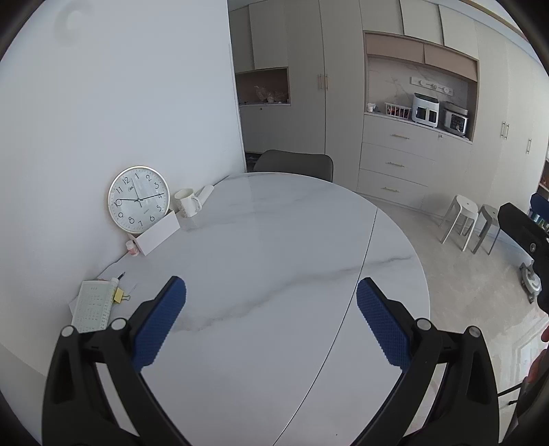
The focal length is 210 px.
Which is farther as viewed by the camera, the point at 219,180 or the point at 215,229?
the point at 219,180

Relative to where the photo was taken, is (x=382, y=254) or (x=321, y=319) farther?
(x=382, y=254)

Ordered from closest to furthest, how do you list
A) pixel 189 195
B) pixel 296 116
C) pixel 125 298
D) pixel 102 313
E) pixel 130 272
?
pixel 102 313, pixel 125 298, pixel 130 272, pixel 189 195, pixel 296 116

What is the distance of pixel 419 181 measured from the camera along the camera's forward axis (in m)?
1.765

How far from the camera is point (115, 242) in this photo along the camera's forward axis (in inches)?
26.82

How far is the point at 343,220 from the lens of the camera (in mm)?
803

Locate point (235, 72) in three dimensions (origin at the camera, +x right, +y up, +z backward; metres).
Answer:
(-0.432, 1.853, -2.080)

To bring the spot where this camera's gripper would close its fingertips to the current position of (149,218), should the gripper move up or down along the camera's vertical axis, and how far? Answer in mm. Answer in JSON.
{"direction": "up", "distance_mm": 60}

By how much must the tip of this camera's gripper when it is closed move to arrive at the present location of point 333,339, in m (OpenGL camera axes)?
(0.155, -0.252, -0.326)

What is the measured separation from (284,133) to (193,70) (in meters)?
1.650

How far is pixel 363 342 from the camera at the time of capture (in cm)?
43.4

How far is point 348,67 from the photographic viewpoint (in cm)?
149.7

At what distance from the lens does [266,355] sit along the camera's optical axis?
44.1cm

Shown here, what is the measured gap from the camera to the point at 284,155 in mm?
1167

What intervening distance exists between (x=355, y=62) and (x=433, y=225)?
181.7 cm

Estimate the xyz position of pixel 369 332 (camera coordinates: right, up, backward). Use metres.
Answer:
(0.252, -0.279, -0.453)

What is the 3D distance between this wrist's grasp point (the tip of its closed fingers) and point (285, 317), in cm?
44.4

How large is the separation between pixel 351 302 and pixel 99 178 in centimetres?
92.2

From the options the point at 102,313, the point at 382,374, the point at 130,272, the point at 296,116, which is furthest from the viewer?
the point at 296,116

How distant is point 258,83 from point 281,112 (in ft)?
1.737

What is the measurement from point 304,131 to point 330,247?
1810 mm

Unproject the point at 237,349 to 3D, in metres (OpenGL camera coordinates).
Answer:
(-0.083, -0.310, -0.457)

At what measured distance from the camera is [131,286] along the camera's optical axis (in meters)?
0.613

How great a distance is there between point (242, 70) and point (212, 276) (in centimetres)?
244.3

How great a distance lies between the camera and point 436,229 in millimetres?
1710

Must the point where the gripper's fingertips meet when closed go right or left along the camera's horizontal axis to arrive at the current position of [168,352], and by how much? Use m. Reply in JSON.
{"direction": "left", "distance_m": 0.275}
